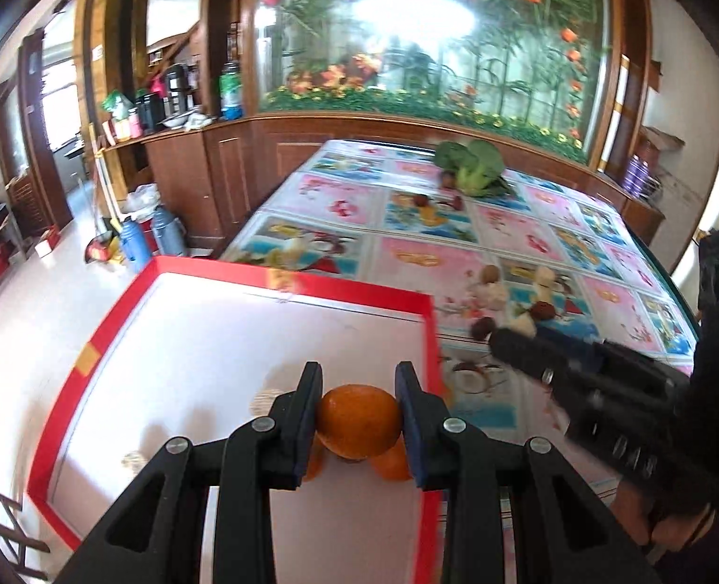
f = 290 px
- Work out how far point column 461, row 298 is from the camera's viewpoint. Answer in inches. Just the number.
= 10.8
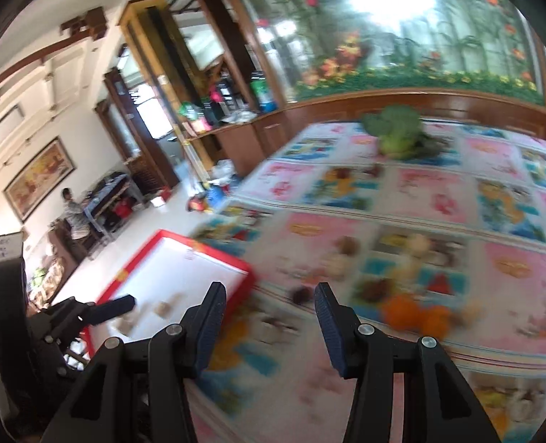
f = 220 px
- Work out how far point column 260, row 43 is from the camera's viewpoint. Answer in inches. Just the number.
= 43.3
